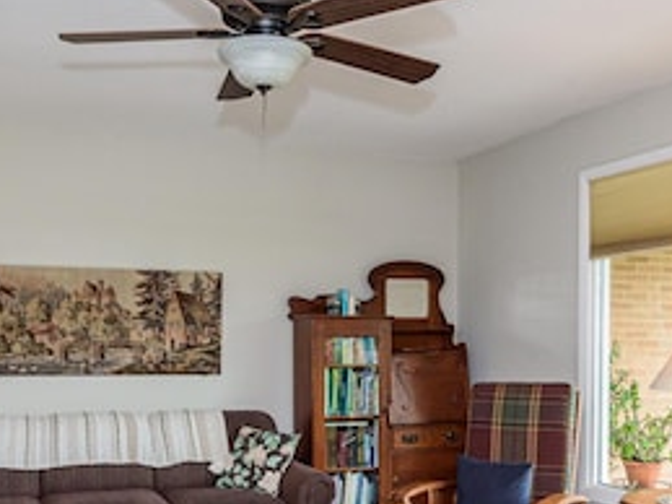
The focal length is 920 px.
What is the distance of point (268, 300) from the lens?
5785 mm

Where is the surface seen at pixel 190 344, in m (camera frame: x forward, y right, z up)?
(5.53, -0.89, -0.57)

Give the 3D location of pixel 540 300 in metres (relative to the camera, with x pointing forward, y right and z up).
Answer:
(5.38, 1.17, -0.29)

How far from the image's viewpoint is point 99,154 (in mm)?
5441

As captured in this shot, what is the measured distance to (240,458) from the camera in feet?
16.3

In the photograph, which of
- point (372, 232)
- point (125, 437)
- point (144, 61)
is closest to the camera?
point (144, 61)

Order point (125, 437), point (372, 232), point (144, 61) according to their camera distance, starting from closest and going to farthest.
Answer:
1. point (144, 61)
2. point (125, 437)
3. point (372, 232)

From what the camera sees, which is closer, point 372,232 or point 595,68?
point 595,68

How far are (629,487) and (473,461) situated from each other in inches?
33.9

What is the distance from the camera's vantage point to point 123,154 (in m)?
5.49

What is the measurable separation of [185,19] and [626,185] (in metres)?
2.44

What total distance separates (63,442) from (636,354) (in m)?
3.13

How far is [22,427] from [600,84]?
11.3ft

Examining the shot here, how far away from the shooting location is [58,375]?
17.1ft

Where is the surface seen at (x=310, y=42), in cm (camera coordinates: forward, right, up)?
(283, -8, 63)

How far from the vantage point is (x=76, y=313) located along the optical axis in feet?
17.3

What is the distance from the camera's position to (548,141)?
17.7ft

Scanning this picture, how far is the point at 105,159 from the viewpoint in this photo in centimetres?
545

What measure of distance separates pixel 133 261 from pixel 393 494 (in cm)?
208

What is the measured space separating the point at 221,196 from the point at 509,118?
1.78 meters

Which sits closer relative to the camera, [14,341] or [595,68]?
[595,68]

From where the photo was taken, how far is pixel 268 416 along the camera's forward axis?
17.9ft

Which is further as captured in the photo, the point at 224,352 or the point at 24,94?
the point at 224,352
